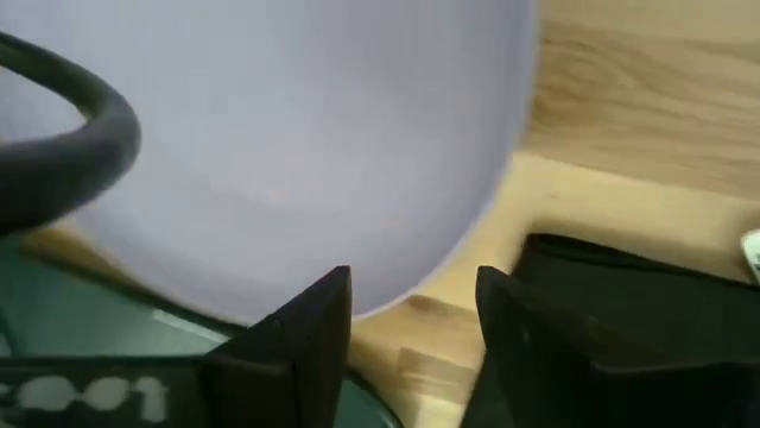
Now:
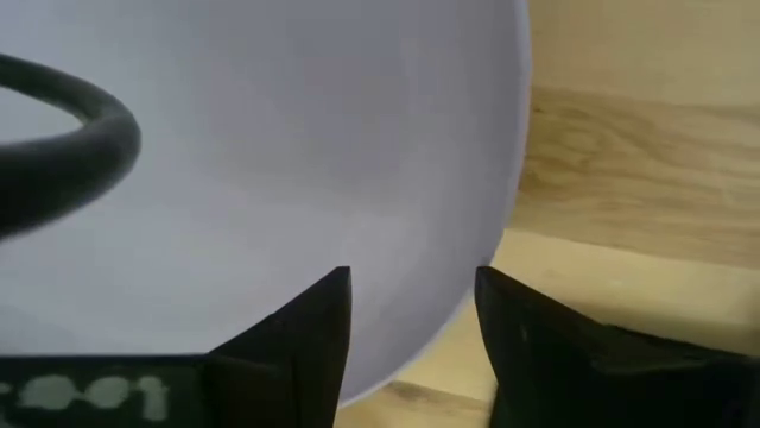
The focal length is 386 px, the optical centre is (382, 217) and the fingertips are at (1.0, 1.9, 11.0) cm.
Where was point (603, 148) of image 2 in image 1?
[605, 79]
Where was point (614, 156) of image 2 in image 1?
[615, 87]
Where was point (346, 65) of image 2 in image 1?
out of view
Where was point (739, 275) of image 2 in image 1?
[719, 201]
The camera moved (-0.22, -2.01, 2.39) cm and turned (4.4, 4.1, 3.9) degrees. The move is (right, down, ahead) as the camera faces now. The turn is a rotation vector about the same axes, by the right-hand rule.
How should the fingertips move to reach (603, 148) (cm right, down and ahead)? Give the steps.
Match in image 1: (605, 79)
Lens distortion: small
Corrected for the turn = (605, 79) rotated by (-4.4, -4.1, -3.9) degrees = (556, 103)
Parallax in x = 556 − 603 = -47 px
Pixels from centre = 556 − 382 = 174 px
Depth = (focal length × move right − pixels from centre × move ahead) ÷ parallax = (386 × (-0.22) − 174 × 2.39) ÷ (-47) = (-84.92 − 415.86) ÷ (-47) = -500.78 ÷ (-47) = 10.7 cm
Right of the camera = (x − centre x) × depth ÷ focal length = (603 − 382) × 10.7 ÷ 386 = 6.1 cm
Down from the camera = (y − centre y) × depth ÷ focal length = (148 − 217) × 10.7 ÷ 386 = -1.9 cm
From the fingertips = (right, down, depth) − fingertips = (6.1, -1.9, 10.7) − (1.0, 1.9, 11.0) = (5.1, -3.8, -0.3) cm
Would the fingertips close on that exact spot? no
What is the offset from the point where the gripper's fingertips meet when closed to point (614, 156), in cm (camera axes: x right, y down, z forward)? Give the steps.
Match in image 1: (615, 87)
Lens distortion: small
Corrected for the turn = (615, 87) rotated by (-4.4, -4.1, -3.9) degrees = (566, 110)
Parallax in x = 566 − 614 = -48 px
Pixels from centre = 566 − 382 = 184 px
Depth = (focal length × move right − pixels from centre × move ahead) ÷ parallax = (386 × (-0.22) − 184 × 2.39) ÷ (-48) = (-84.92 − 439.76) ÷ (-48) = -524.68 ÷ (-48) = 10.9 cm
Right of the camera = (x − centre x) × depth ÷ focal length = (614 − 382) × 10.9 ÷ 386 = 6.6 cm
Down from the camera = (y − centre y) × depth ÷ focal length = (156 − 217) × 10.9 ÷ 386 = -1.7 cm
From the fingertips = (right, down, depth) − fingertips = (6.6, -1.7, 10.9) − (1.0, 1.9, 11.0) = (5.6, -3.6, -0.1) cm
Would the fingertips close on that exact spot? no
